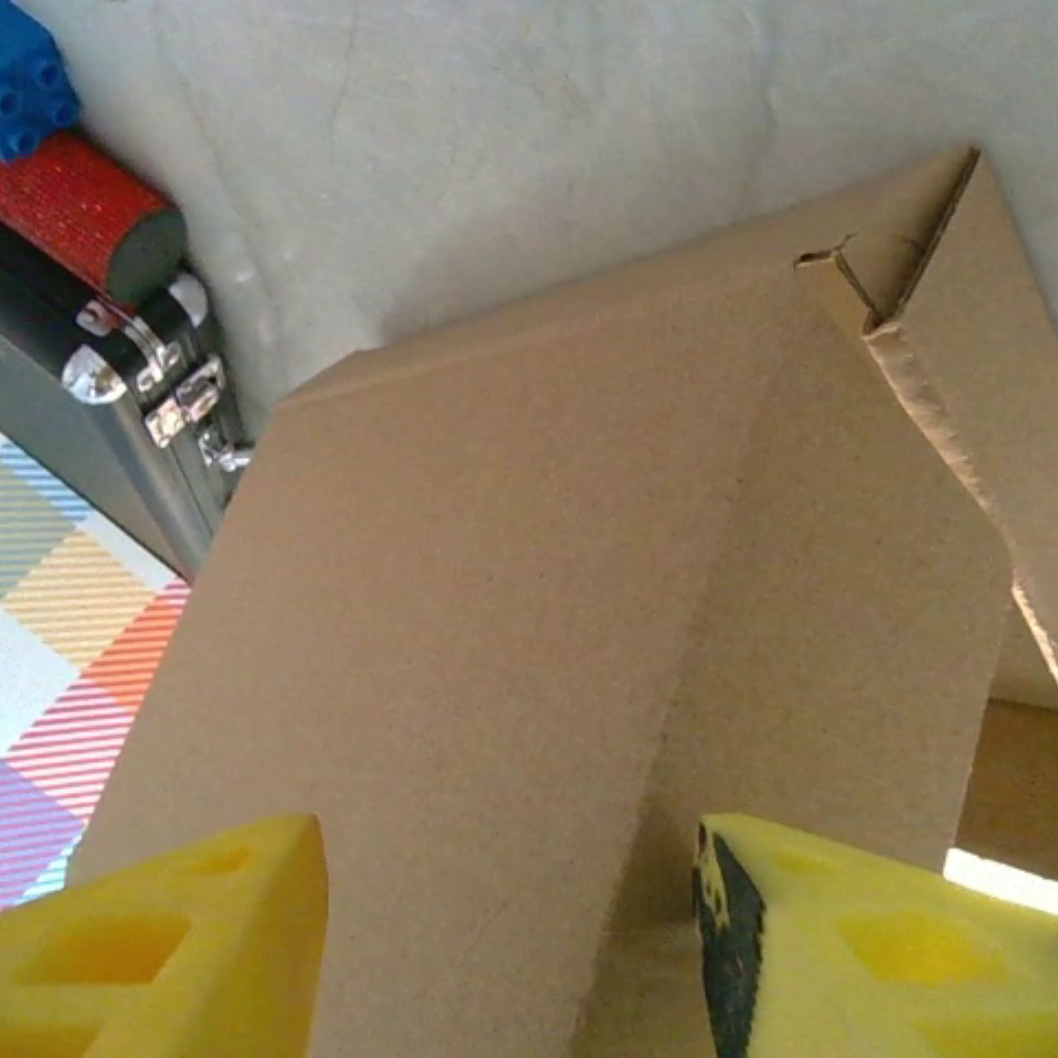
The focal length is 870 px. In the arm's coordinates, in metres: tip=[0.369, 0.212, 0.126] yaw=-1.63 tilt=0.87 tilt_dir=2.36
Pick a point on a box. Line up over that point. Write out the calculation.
Box: at (620, 556)
Where the gripper would land: (663, 648)
Error right in the image ≈ -0.012 m
Error up in the image ≈ -0.006 m, ignoring height (the point only appears above the landing spot because of the viewpoint)
Image right, in the arm's axes = (cos(yaw), sin(yaw)) = (cos(-1.63), sin(-1.63)) = (-0.059, -0.998)
Image up, in the arm's axes = (-sin(yaw), cos(yaw)) = (0.998, -0.059)
Move = error right × image right + error up × image up = -0.012 × (-0.059, -0.998) + (-0.006) × (0.998, -0.059) = (-0.005, 0.012) m
Target = tip + move = (0.369, 0.212) + (-0.005, 0.012) = (0.364, 0.224) m
Distance to move = √((-0.005)² + 0.012²) = 0.013 m
Lined up already (within 0.02 m)? 0.013 < 0.02, so yes
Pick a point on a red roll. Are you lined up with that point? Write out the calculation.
Red roll: at (71, 199)
Where the gripper would land: (663, 648)
Error right in the image ≈ -0.247 m
Error up in the image ≈ -0.096 m, ignoring height (the point only appears above the landing spot because of the viewpoint)
Image right, in the arm's axes = (cos(yaw), sin(yaw)) = (cos(-1.63), sin(-1.63)) = (-0.059, -0.998)
Image up, in the arm's axes = (-sin(yaw), cos(yaw)) = (0.998, -0.059)
Move = error right × image right + error up × image up = -0.247 × (-0.059, -0.998) + (-0.096) × (0.998, -0.059) = (-0.081, 0.252) m
Target = tip + move = (0.369, 0.212) + (-0.081, 0.252) = (0.288, 0.464) m
Distance to move = √((-0.081)² + 0.252²) = 0.265 m
Lined up (within 0.02 m)? 0.265 ≥ 0.02, so no
